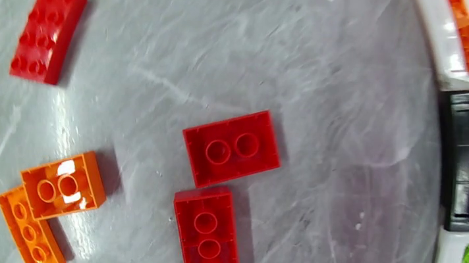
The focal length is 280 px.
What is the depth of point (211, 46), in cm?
16.0
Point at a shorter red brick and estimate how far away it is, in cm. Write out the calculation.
Position in the image: (230, 147)
Edge pixels: (190, 159), (275, 139)
Apparent size = √((275 − 190)² + (159 − 139)²) = 87 px
True size ≈ 4.7 cm
Depth = focal length × true size ÷ apparent size = 280 × 4.7 ÷ 87 = 15.1 cm
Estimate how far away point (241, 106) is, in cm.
16.6
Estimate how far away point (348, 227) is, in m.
0.184
